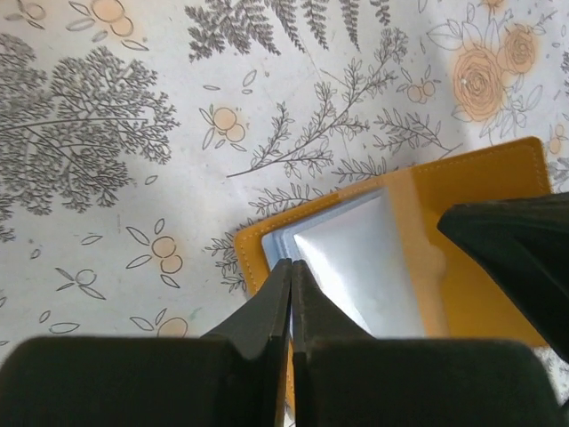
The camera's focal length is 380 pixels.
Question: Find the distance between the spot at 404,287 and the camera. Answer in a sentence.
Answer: From the look of it, the spot at 404,287 is 0.199 metres from the camera.

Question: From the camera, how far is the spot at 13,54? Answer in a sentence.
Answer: Seen from the camera, the spot at 13,54 lies at a depth of 0.140 metres.

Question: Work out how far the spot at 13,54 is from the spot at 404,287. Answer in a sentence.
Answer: The real-world distance between the spot at 13,54 and the spot at 404,287 is approximately 0.196 metres.

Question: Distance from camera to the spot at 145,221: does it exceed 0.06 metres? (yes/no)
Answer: yes

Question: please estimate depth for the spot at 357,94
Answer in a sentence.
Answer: The spot at 357,94 has a depth from the camera of 0.191 metres.

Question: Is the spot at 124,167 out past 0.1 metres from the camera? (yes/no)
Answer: yes

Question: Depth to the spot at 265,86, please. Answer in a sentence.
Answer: From the viewpoint of this photo, the spot at 265,86 is 0.174 metres away.

